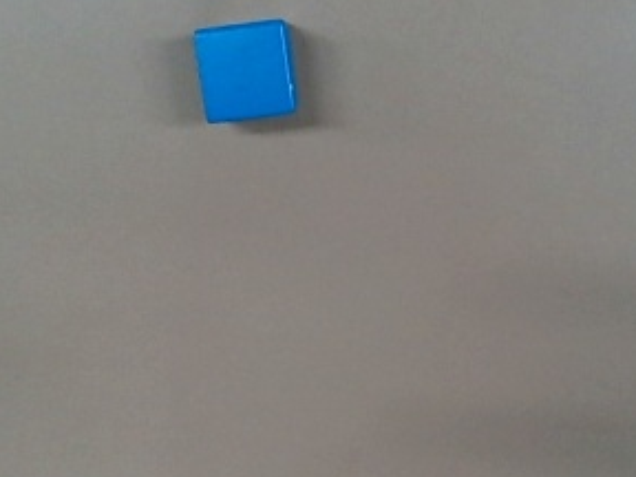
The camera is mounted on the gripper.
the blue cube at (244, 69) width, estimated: 0.054 m
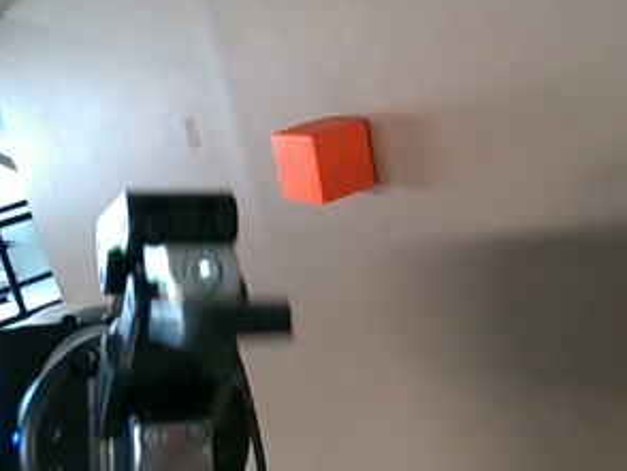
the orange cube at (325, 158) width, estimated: 0.069 m
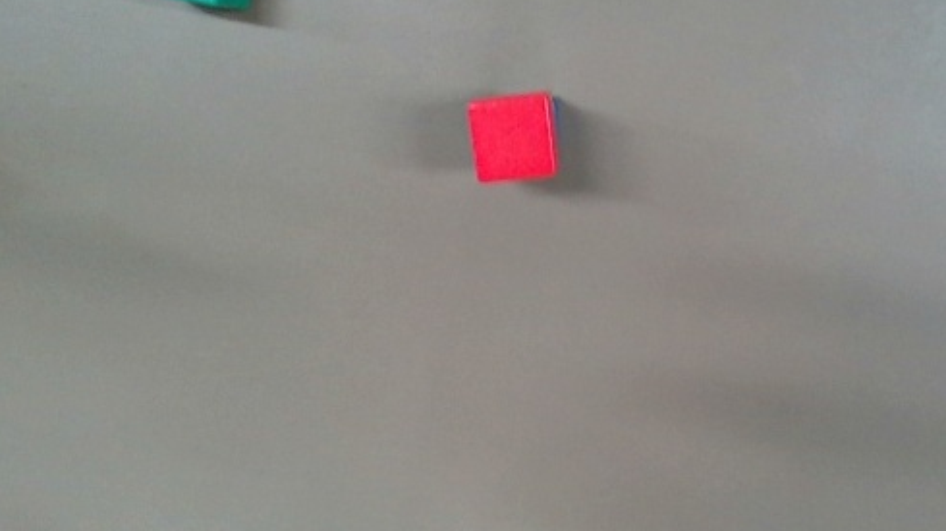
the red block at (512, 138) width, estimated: 0.053 m
